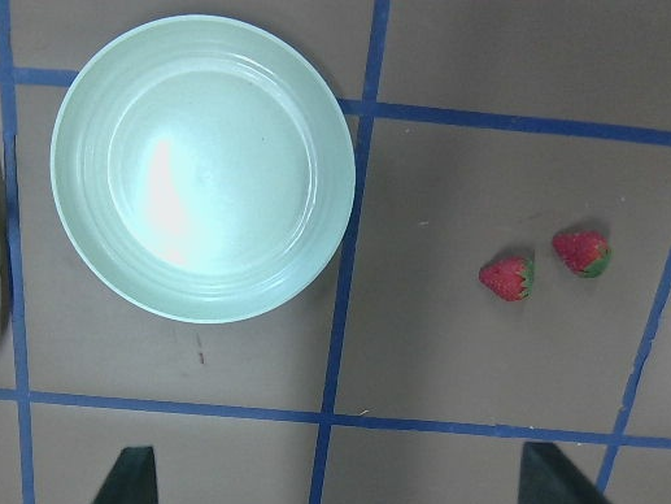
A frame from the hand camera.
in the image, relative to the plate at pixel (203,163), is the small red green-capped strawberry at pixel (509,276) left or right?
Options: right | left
right
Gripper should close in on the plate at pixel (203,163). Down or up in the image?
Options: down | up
up
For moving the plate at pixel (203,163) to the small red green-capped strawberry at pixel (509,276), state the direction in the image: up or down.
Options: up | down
down
